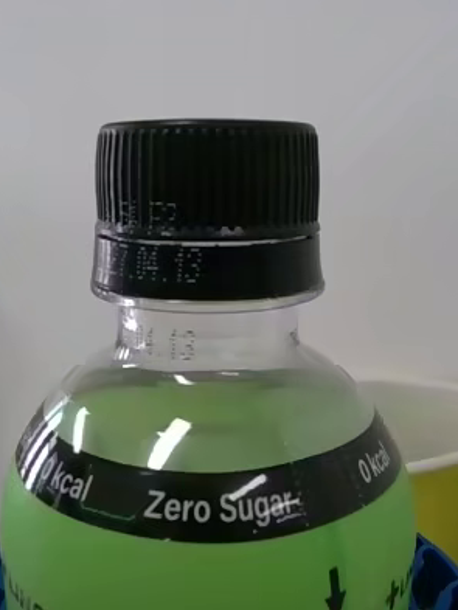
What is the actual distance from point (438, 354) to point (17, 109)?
0.515 m

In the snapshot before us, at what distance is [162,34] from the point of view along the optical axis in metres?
0.525

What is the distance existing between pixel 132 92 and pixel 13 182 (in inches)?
8.42

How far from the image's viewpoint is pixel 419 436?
1.354 feet

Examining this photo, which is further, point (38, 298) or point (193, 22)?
point (38, 298)

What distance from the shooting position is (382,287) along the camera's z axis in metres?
0.428

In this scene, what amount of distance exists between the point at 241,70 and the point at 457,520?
0.360 meters

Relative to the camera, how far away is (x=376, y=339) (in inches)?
17.19

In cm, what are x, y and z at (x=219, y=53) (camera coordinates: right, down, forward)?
(-0.8, -20.2, 49.1)

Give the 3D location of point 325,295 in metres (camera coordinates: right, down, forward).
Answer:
(0.071, -0.007, 0.458)

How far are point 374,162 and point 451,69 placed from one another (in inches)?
2.84

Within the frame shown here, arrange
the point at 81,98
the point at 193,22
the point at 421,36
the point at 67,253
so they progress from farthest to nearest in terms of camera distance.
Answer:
the point at 67,253
the point at 81,98
the point at 193,22
the point at 421,36

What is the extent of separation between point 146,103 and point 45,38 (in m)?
0.161

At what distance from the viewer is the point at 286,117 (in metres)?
0.462

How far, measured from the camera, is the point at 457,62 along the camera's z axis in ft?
1.237

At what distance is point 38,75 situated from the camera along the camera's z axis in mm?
637

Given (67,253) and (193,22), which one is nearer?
(193,22)

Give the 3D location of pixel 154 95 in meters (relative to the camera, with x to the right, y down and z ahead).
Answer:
(-0.067, -0.187, 0.542)

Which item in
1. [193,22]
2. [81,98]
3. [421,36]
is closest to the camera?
[421,36]

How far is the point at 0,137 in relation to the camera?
0.691 meters

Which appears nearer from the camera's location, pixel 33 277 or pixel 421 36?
pixel 421 36

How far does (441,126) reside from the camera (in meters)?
0.388

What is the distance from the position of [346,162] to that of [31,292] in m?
0.419
